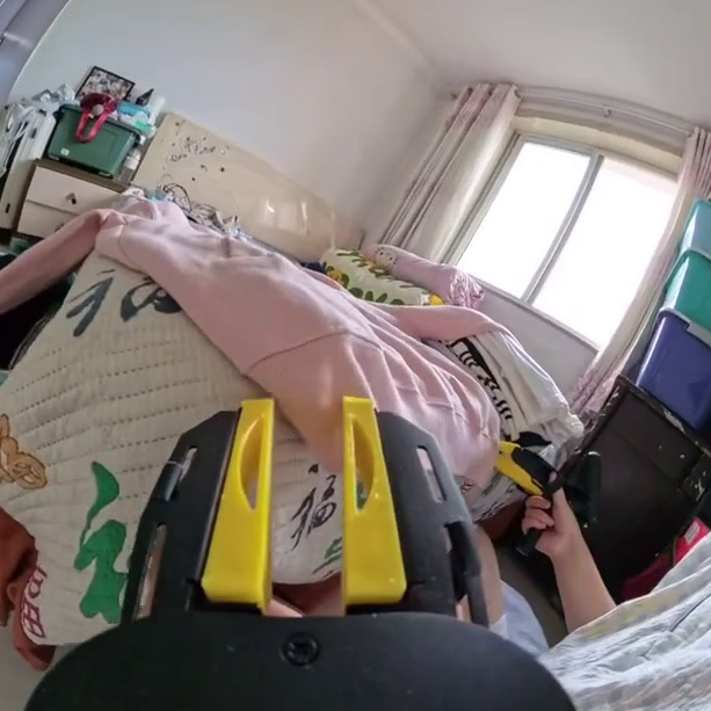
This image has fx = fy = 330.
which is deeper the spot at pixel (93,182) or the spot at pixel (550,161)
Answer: The spot at pixel (550,161)
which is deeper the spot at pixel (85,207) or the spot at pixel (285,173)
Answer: The spot at pixel (285,173)
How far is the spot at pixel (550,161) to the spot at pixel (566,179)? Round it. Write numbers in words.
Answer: Thirty-five centimetres
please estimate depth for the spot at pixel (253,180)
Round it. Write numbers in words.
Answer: Three hundred eight centimetres
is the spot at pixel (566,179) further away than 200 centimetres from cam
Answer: Yes
